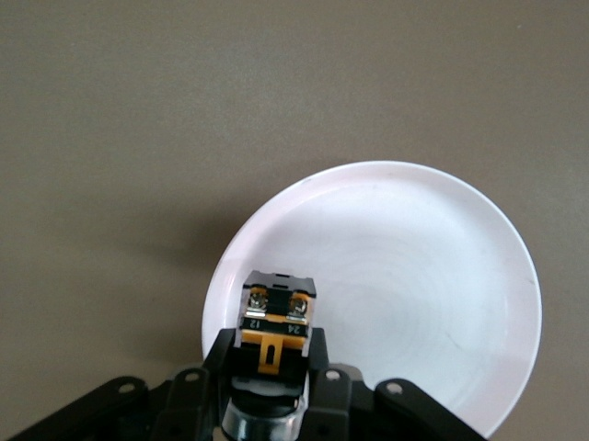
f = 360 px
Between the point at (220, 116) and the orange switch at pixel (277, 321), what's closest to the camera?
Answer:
orange switch at pixel (277, 321)
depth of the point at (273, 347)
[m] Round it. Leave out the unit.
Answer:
0.13
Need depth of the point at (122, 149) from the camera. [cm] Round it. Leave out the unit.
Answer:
19
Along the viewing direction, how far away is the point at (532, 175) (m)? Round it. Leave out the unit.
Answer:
0.21
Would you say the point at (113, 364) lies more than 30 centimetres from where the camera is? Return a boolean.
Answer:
false
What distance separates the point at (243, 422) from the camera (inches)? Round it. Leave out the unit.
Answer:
5
